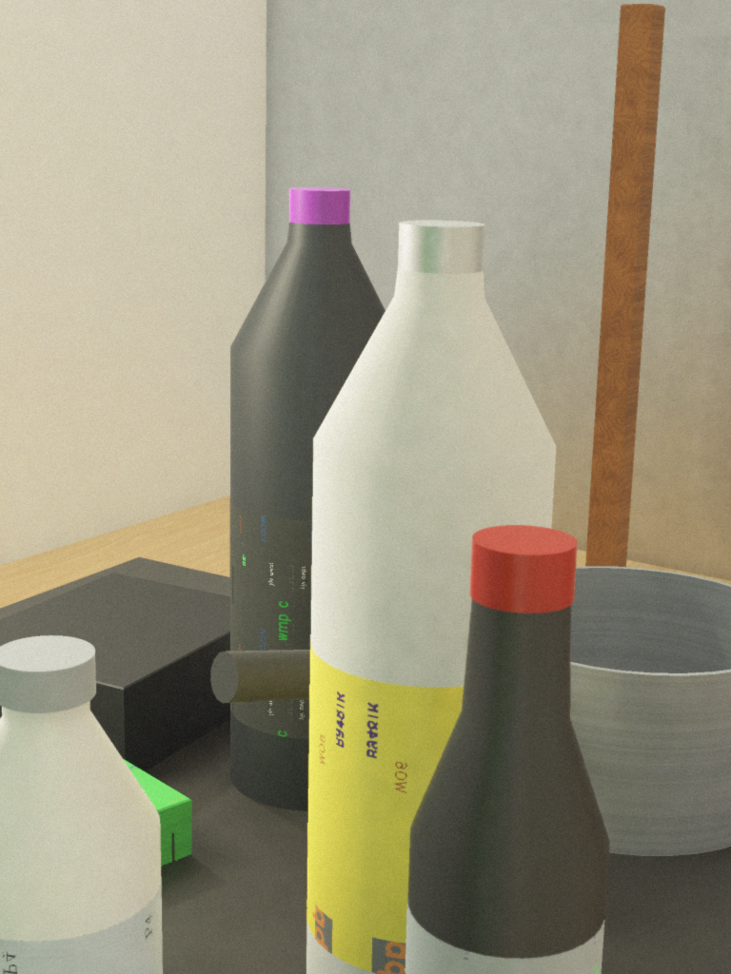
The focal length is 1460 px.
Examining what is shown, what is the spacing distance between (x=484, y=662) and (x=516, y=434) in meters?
0.111

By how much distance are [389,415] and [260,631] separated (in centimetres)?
26.3

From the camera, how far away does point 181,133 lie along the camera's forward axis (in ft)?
14.460

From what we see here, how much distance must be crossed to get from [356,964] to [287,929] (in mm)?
104

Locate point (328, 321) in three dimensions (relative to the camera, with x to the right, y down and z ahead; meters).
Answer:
(-0.017, -0.079, 0.697)

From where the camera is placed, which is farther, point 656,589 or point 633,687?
point 656,589

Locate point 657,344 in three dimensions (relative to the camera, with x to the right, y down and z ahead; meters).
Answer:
(0.817, -0.398, 4.090)

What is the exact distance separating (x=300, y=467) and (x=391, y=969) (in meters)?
0.254

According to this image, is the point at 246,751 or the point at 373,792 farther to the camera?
the point at 246,751

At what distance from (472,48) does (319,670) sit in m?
3.957

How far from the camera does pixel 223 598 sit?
2.960ft

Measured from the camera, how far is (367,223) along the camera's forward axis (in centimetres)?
456.9

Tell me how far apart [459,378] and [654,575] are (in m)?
0.382

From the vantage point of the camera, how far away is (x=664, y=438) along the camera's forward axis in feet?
13.555

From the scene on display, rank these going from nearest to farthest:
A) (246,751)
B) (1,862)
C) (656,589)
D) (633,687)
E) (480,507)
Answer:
1. (1,862)
2. (480,507)
3. (633,687)
4. (246,751)
5. (656,589)

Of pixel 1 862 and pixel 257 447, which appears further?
pixel 257 447

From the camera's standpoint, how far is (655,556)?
13.845ft

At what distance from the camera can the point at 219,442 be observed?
479.0cm

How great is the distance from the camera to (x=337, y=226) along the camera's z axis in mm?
707

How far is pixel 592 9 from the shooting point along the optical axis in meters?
4.010

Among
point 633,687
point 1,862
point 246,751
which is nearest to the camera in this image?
point 1,862

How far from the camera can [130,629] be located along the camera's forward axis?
0.846 meters

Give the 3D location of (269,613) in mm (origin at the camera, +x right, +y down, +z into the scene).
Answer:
(-48, 63, 728)
